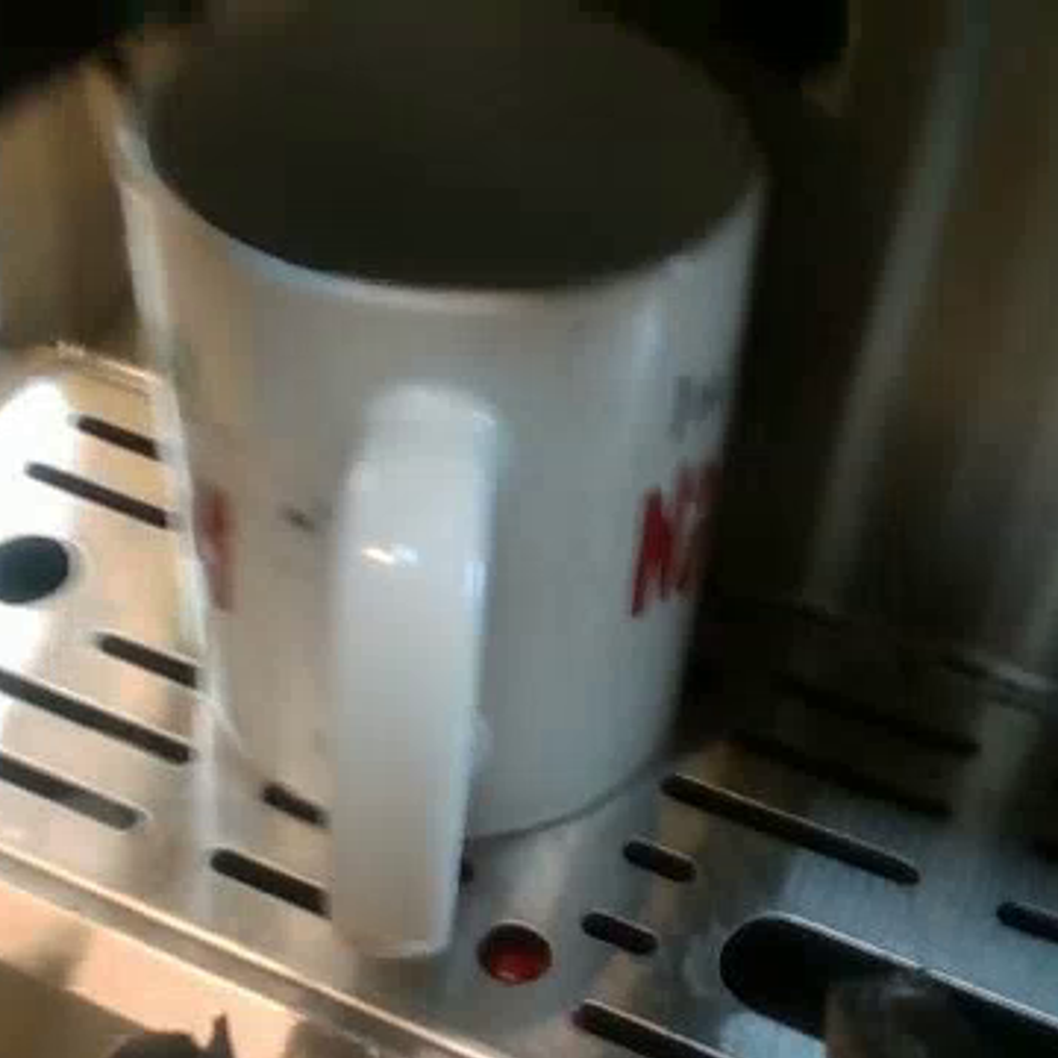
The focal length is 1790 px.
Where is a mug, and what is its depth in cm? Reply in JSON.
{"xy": [504, 442], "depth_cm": 23.2}
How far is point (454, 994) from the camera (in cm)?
27.0
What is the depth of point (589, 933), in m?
0.286
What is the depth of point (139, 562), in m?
0.329
